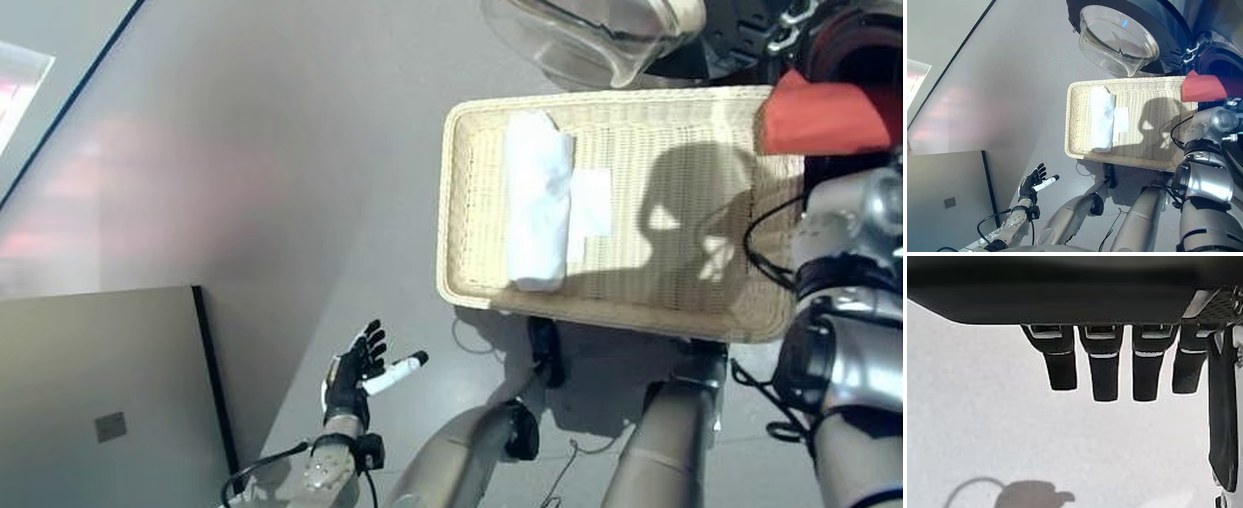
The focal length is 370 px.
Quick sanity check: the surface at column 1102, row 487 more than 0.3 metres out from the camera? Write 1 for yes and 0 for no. 1
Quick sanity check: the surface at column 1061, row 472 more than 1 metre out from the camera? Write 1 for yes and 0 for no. 0
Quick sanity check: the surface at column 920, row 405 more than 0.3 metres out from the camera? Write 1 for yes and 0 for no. 1
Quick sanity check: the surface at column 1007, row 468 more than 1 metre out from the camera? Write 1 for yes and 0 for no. 0
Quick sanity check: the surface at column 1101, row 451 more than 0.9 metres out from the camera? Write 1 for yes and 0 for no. 0
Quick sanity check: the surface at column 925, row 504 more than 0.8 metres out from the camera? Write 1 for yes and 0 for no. 0
